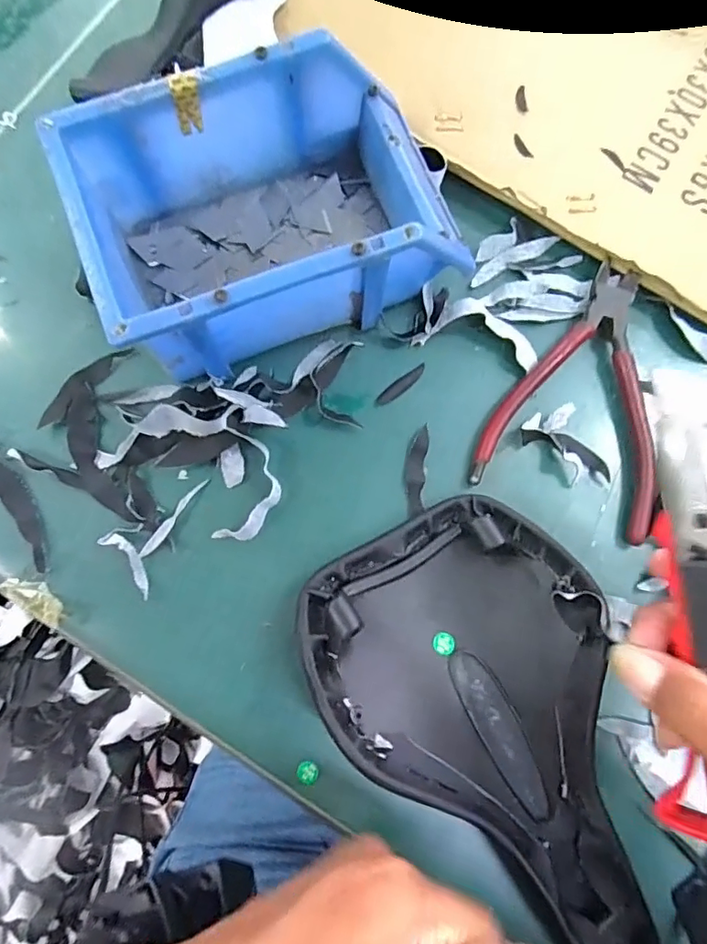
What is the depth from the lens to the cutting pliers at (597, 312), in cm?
28.8
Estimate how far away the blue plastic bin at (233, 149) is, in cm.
27.1
